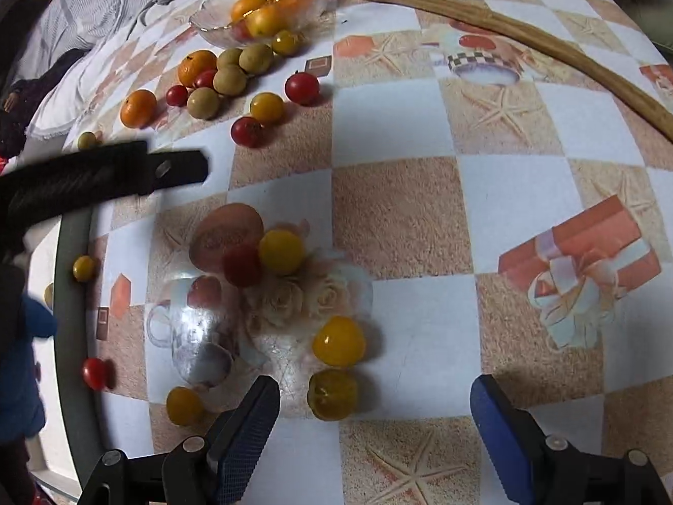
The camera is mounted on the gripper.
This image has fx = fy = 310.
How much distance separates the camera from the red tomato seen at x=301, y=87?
15.2 cm
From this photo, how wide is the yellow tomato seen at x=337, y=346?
2.0 cm
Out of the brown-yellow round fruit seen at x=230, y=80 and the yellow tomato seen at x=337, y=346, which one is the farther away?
The brown-yellow round fruit
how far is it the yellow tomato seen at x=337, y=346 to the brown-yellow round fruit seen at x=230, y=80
19.7 cm
